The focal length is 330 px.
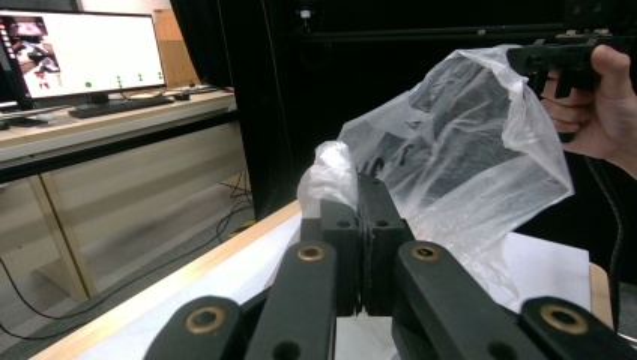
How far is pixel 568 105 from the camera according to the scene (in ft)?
1.11

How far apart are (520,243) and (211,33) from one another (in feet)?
6.93

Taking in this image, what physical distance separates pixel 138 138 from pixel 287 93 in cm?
71.0

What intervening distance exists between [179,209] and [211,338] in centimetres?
238.1

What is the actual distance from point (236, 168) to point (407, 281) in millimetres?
2141

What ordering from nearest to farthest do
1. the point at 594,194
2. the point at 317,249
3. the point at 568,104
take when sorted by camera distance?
the point at 317,249
the point at 568,104
the point at 594,194

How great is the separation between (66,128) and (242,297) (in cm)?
121.8

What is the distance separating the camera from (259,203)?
1695 millimetres

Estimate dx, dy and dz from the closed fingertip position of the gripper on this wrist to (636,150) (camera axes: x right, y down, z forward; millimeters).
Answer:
(321, -38, 224)

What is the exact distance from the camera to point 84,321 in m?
1.34

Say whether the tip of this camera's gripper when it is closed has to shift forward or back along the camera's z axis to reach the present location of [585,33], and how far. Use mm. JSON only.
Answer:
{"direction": "forward", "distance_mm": 214}

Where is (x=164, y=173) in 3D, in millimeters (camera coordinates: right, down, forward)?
(-797, -37, 1680)

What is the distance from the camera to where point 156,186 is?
165.4cm

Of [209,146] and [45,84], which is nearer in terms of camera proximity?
[45,84]

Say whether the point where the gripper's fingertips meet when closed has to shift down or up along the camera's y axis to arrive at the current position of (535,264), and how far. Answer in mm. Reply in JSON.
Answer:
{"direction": "down", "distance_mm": 127}

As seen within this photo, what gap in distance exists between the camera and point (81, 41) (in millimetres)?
1427

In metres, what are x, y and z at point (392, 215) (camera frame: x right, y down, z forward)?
(0.020, 0.009, 0.087)

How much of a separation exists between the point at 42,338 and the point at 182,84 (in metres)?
1.75

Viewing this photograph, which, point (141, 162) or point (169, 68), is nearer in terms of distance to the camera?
point (141, 162)

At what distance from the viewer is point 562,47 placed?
0.30 m

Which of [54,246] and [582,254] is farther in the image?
[54,246]

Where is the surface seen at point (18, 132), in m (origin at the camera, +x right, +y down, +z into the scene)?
(-1.108, -0.176, 1.196)

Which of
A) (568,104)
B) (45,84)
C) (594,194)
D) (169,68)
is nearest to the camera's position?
(568,104)

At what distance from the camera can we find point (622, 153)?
34.7cm

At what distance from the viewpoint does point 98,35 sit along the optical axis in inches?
58.11

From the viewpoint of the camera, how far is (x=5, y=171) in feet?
2.66

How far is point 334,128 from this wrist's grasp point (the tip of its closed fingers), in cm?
147.6
